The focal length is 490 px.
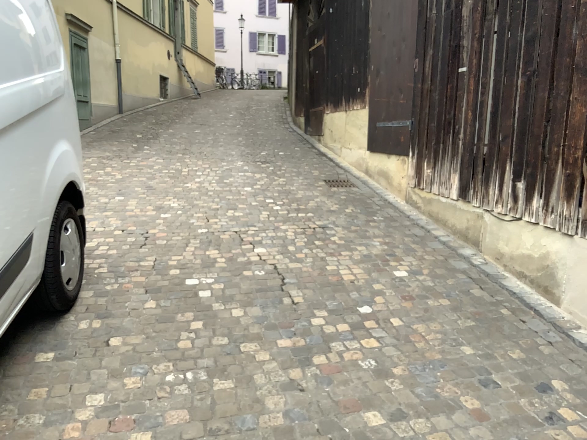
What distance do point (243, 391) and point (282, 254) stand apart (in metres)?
1.84

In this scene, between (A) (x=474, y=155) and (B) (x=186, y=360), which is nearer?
(B) (x=186, y=360)

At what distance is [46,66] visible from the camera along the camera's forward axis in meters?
2.70

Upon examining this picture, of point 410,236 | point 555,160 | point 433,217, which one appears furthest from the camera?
point 433,217

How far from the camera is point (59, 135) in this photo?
2.74 metres

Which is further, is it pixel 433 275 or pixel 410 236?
pixel 410 236

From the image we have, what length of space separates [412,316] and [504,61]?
2.07 metres

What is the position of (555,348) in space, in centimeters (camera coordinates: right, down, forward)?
(151, 73, 278)

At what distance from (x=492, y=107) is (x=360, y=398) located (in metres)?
2.64

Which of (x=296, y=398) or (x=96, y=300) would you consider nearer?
(x=296, y=398)

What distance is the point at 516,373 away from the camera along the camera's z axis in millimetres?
2525

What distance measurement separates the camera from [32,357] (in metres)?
2.54

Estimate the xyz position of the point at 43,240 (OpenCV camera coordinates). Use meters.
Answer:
(-1.24, 0.10, 2.48)

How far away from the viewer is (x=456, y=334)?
2.89 meters

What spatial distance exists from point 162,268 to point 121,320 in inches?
32.6

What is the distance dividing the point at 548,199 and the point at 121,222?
362 cm

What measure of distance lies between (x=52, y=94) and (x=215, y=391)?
1787 mm

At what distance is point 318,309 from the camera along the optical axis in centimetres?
317

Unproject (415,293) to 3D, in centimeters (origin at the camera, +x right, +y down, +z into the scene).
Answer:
(88, 51, 343)

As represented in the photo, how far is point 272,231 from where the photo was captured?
4645 mm

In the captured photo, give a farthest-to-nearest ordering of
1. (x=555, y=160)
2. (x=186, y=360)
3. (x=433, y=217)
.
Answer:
(x=433, y=217) → (x=555, y=160) → (x=186, y=360)

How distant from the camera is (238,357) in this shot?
8.58ft

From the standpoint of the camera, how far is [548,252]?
326cm
